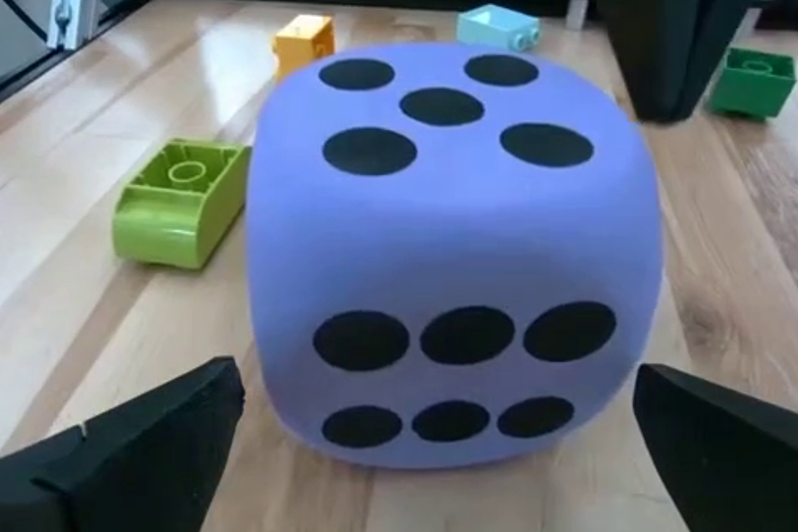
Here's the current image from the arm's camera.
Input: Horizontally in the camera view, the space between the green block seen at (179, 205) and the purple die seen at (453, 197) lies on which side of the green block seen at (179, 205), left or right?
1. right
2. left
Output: 1
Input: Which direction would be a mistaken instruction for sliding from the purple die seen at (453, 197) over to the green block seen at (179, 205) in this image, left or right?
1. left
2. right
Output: 2
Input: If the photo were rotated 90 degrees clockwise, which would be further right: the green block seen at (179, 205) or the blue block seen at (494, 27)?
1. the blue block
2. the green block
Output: 1
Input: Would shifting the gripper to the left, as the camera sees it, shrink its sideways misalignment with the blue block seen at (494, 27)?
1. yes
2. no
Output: 2
